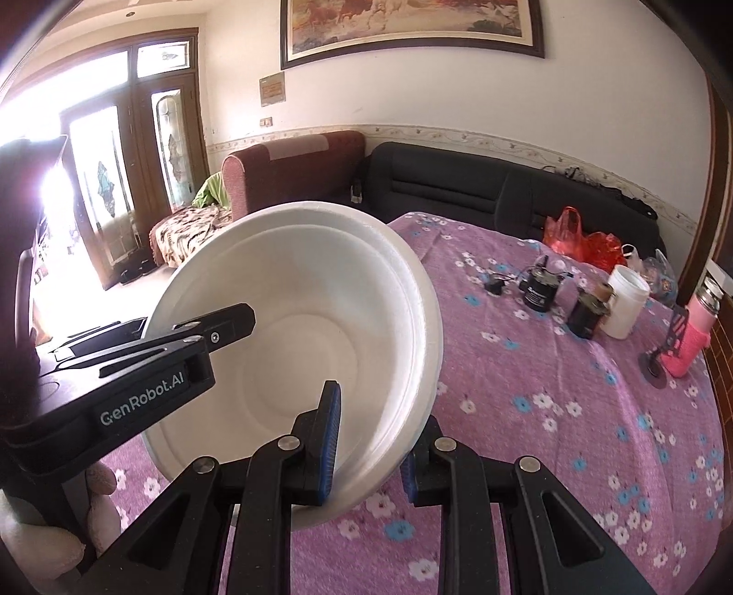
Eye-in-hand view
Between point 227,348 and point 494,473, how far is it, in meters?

0.15 m

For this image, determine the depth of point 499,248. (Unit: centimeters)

57 cm

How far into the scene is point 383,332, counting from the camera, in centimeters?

13 cm

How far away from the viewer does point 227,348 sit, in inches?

6 in

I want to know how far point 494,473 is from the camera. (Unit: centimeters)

7 cm

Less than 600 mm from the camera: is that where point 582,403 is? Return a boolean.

true

